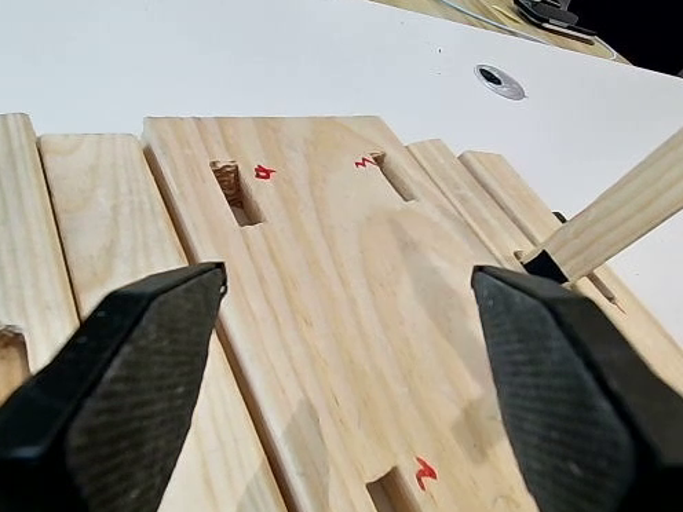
Prompt: Where along the depth axis is the board at (327, 280), counting from the camera?
Response: 16.2 centimeters.

Prompt: Tell me how far into the scene the small round grommet at (500, 83) sits, measured from the camera.
Response: 42.8 centimeters.

Prompt: Tell me how far it is between the spot at (577, 355) and the board at (327, 280).
Response: 11.0 centimeters.

Prompt: From this vantage point, how far off is the spot at (7, 65)?
Response: 20.9 centimeters.

Prompt: By how much does the camera's distance to the spot at (501, 285) exceed its distance to the spot at (577, 355)?
Response: 2.4 centimeters.

Prompt: quick q: the spot at (401, 465) farther from cam than the spot at (121, 453)? True or false?
Response: True.

